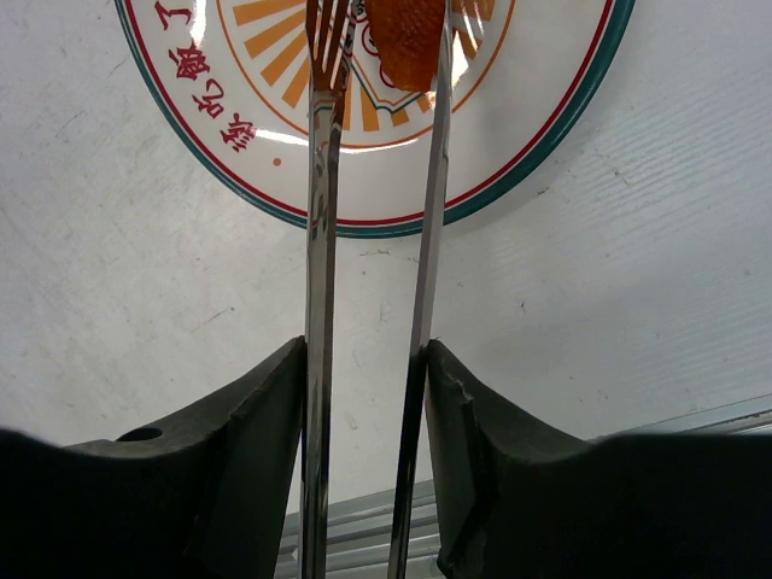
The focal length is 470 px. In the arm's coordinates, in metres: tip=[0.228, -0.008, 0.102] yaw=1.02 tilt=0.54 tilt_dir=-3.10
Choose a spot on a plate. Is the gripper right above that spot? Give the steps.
Plate: at (223, 163)
Where the gripper would land: (433, 254)
Gap right in the image ≈ -0.096 m
Gap up in the image ≈ 0.041 m
Image right, in the arm's axes = (cos(yaw), sin(yaw)) = (cos(1.02), sin(1.02)) = (0.523, 0.852)
Image up, in the arm's axes = (-sin(yaw), cos(yaw)) = (-0.852, 0.523)
Move = gap right · image right + gap up · image up = -0.096 · (0.523, 0.852) + 0.041 · (-0.852, 0.523) = (-0.085, -0.060) m
Target = tip + move = (0.228, -0.008) + (-0.085, -0.060) = (0.143, -0.068) m
Length of the move = √((-0.085)² + (-0.060)²) = 0.104 m
Lined up (within 0.02 m)? 0.104 ≥ 0.02, so no
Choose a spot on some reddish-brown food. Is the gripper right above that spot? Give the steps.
Reddish-brown food: at (404, 36)
Where the gripper would land: (433, 254)
Gap right in the image ≈ -0.011 m
Gap up in the image ≈ 0.092 m
Image right, in the arm's axes = (cos(yaw), sin(yaw)) = (cos(1.02), sin(1.02)) = (0.523, 0.852)
Image up, in the arm's axes = (-sin(yaw), cos(yaw)) = (-0.852, 0.523)
Move = gap right · image right + gap up · image up = -0.011 · (0.523, 0.852) + 0.092 · (-0.852, 0.523) = (-0.084, 0.039) m
Target = tip + move = (0.228, -0.008) + (-0.084, 0.039) = (0.144, 0.031) m
Length of the move = √((-0.084)² + 0.039²) = 0.093 m
Lined up (within 0.02 m)? 0.093 ≥ 0.02, so no
